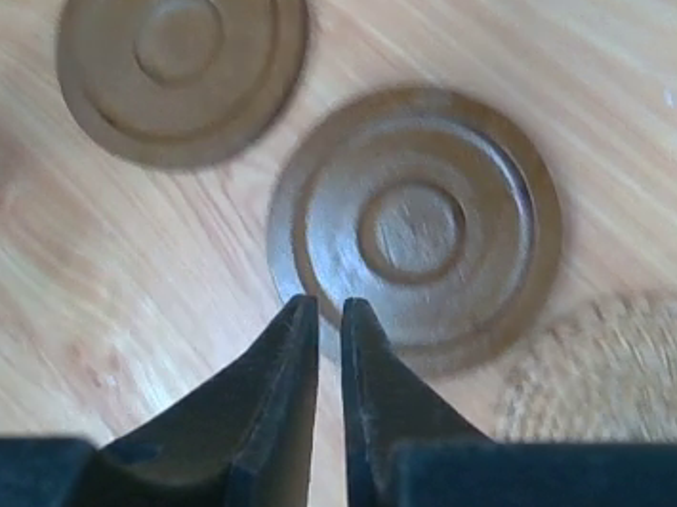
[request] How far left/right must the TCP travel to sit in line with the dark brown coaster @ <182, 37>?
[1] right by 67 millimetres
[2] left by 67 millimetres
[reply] [2]
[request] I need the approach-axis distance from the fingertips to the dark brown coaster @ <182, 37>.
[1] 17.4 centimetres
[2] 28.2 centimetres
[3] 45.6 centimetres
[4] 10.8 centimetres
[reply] [1]
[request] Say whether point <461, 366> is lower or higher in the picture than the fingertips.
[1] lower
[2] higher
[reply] [1]
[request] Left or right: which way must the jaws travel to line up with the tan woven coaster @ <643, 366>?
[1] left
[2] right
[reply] [2]
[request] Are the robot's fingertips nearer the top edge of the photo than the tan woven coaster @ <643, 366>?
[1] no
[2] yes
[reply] [2]
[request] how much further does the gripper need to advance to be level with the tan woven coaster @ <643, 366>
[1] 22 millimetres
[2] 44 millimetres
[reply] [2]
